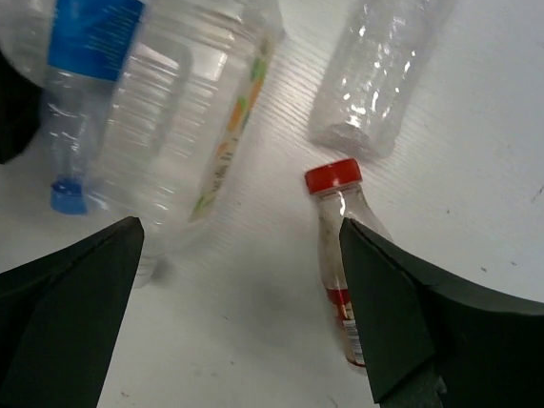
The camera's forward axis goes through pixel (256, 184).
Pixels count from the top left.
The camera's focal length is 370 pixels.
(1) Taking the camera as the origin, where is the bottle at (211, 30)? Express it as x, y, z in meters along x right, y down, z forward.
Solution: [-0.028, -0.095, 0.230]
